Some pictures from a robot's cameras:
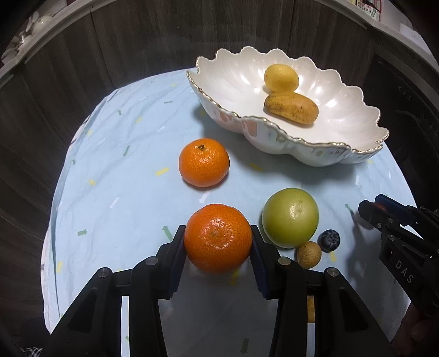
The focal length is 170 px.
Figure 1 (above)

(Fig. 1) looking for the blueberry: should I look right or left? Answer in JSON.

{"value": "right"}

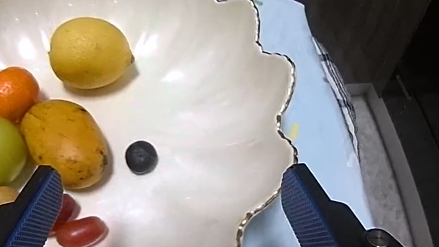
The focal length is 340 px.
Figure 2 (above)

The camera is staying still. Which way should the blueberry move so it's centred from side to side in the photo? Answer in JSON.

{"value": "right"}

